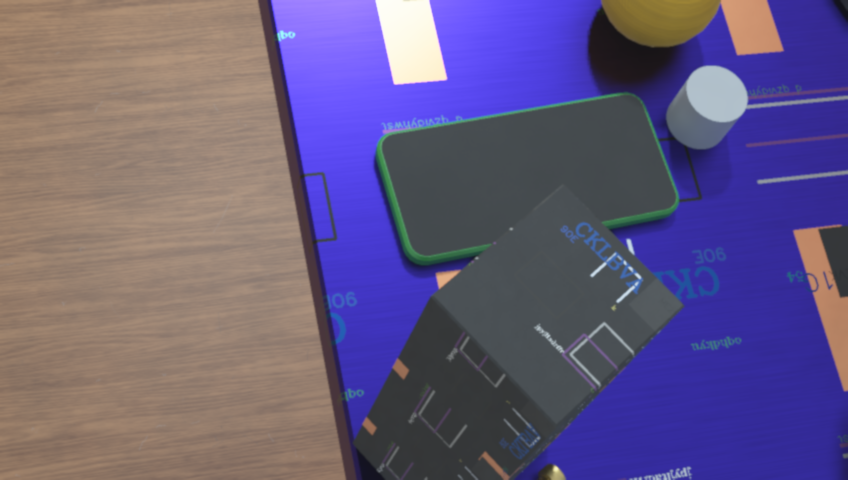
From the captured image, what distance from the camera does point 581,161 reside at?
74.8cm

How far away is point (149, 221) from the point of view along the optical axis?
1.542 meters

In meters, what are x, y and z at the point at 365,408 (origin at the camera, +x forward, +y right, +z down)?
(0.682, -0.027, 0.078)

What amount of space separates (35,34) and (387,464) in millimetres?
1083

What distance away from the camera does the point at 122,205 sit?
1.543 metres

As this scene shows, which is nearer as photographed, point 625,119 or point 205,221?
point 625,119

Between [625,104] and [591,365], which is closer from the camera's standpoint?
[591,365]

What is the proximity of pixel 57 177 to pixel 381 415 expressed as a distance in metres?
1.002

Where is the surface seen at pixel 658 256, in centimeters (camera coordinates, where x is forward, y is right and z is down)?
(74.4, 11.9, 0.8)

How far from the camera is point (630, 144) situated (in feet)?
2.485

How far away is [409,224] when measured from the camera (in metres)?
0.715

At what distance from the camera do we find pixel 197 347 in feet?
4.910

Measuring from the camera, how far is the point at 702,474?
0.701 meters

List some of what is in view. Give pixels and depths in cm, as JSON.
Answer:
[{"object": "phone", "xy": [517, 168], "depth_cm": 73.9}, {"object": "cylinder", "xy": [706, 107], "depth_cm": 74.9}]

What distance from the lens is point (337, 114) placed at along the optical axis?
0.741m

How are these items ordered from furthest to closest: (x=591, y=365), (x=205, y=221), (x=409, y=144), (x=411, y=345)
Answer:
(x=205, y=221)
(x=409, y=144)
(x=411, y=345)
(x=591, y=365)

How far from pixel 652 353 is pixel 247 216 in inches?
35.42

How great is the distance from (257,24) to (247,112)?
0.374 ft
